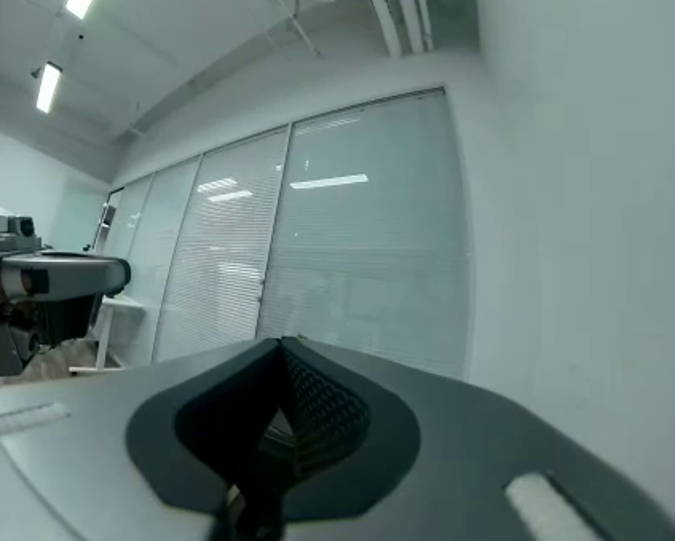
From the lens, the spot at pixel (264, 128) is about 1.73 m away.
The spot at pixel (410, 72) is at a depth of 1.31 m.
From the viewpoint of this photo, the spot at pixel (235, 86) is 2.04 m away.
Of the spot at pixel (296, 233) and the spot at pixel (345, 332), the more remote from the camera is the spot at pixel (296, 233).
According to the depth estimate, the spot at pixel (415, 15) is 1.02 m from the camera.
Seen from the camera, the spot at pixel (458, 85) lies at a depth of 1.18 m.
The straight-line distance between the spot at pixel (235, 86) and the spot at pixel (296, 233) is 2.06 m.
